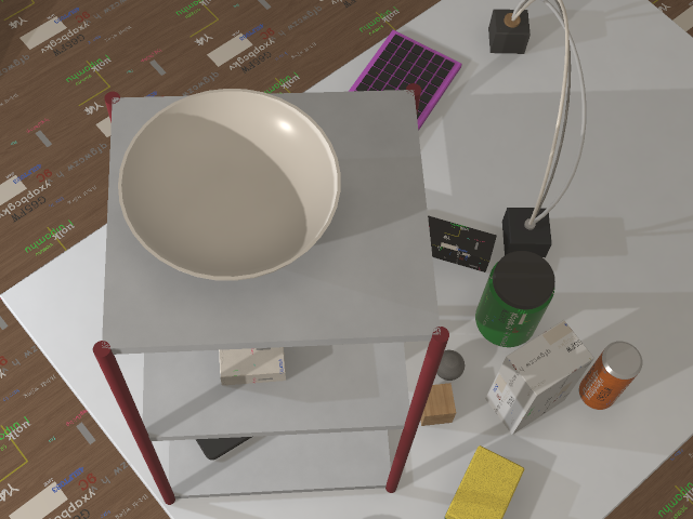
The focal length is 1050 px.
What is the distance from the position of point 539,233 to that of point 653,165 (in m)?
0.257

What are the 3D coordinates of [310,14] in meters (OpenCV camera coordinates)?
(-0.098, -0.663, 2.843)

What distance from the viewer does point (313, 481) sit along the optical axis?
1398 mm

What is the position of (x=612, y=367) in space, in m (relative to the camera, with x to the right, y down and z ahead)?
(0.344, 0.139, 1.360)

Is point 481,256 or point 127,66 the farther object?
point 127,66

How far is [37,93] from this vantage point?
2.692 meters

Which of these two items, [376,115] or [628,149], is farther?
[628,149]

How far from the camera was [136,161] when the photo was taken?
951 millimetres

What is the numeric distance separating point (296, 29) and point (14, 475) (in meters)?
1.348

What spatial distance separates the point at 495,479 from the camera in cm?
139.1

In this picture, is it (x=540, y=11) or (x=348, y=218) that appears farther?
(x=540, y=11)

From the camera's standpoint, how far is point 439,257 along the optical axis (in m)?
1.565

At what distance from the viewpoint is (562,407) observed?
1.475 m

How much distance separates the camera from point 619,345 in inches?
54.11

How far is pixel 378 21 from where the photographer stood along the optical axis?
2843 millimetres

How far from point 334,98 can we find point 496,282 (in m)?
0.459

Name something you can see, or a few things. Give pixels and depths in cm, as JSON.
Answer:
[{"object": "ball", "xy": [450, 366], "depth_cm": 145.1}, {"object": "bowl", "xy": [230, 184], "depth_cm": 98.0}, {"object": "block", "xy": [439, 406], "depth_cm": 142.2}, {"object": "jar", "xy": [514, 298], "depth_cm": 138.4}]

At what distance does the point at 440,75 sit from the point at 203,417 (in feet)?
2.568
